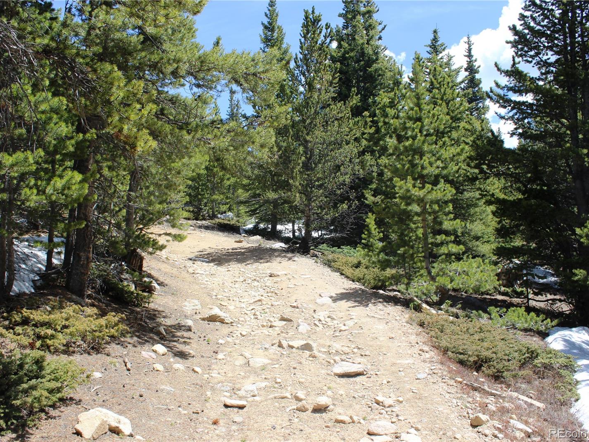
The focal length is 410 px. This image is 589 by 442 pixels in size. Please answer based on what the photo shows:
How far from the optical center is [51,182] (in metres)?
5.27

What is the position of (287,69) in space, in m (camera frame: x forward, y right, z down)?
(18.20, -0.30, -6.81)

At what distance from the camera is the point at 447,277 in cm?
1090

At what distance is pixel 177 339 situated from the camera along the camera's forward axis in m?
7.42

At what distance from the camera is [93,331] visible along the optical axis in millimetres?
6085

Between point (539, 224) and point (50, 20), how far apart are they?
1393cm

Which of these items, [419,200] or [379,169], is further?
[379,169]

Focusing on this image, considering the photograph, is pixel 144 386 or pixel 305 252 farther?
pixel 305 252

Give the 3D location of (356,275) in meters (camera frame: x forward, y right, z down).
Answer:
(13.52, 2.04, 1.82)

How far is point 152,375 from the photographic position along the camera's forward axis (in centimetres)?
579

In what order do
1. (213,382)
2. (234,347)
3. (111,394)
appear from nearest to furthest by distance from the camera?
(111,394)
(213,382)
(234,347)

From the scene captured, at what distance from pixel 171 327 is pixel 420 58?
35.2 feet

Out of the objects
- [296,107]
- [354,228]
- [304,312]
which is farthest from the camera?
[354,228]

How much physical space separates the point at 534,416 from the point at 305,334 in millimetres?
4100

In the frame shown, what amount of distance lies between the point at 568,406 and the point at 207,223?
2186 centimetres

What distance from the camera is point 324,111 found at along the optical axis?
722 inches

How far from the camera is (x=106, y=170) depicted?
7.16 meters

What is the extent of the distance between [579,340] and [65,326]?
33.8 feet

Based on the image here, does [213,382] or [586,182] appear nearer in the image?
[213,382]

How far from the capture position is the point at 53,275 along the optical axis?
7.68 metres

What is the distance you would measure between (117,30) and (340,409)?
21.9ft

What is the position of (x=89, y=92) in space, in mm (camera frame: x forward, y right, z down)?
(5613, -2872, -1801)

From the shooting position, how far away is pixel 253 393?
19.0 feet
